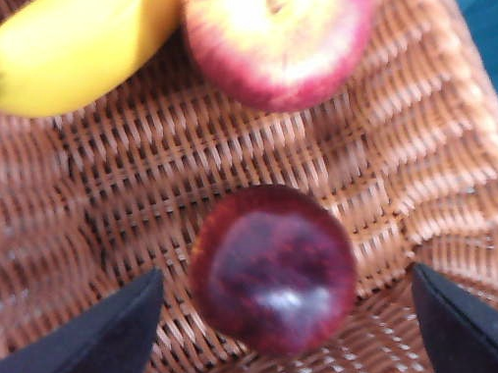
From the camera's perspective on the wrist, up or down to point at the yellow banana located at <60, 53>?
Nudge it up.
From the camera's perspective on the wrist, up or down to point at the red apple located at <280, 5>?
Nudge it up.
Does the wicker basket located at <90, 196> appear on the left or right relative to the tool tip?
Left, that's it.
